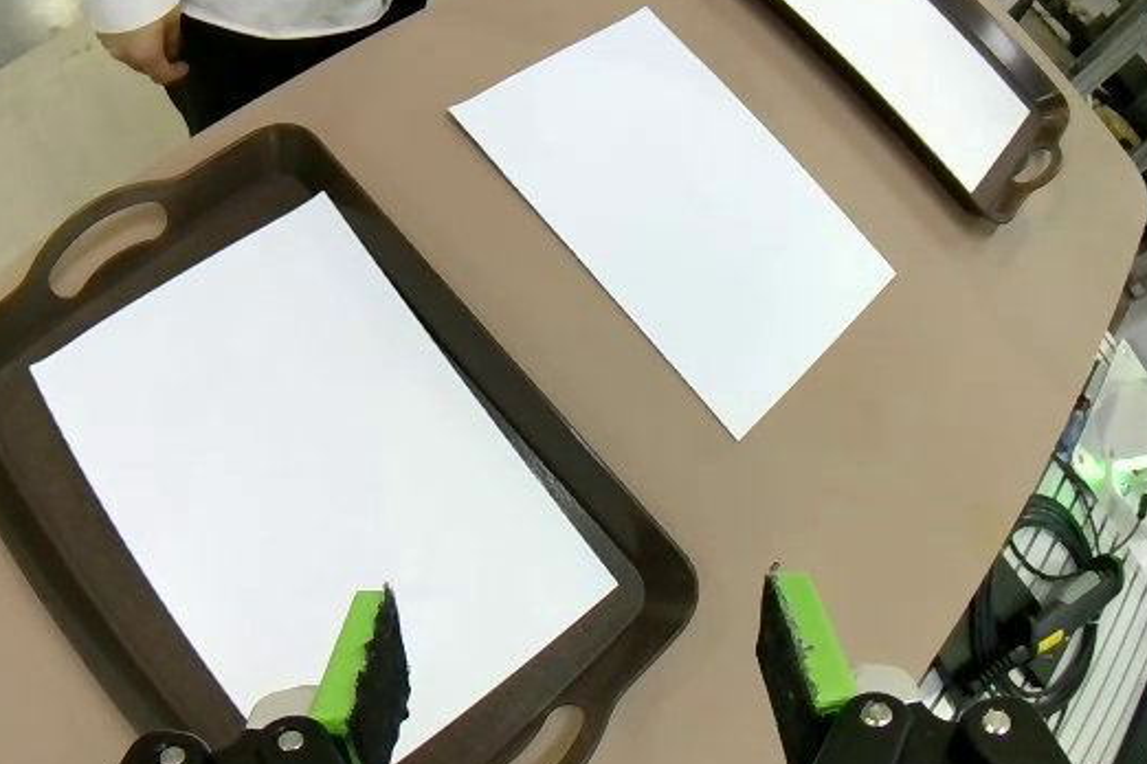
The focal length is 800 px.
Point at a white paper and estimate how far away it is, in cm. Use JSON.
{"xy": [675, 196], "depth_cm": 54.9}
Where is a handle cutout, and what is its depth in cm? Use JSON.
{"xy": [137, 225], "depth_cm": 43.9}
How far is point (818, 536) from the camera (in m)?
0.49
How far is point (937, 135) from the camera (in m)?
0.65
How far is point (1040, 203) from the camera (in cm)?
67.1
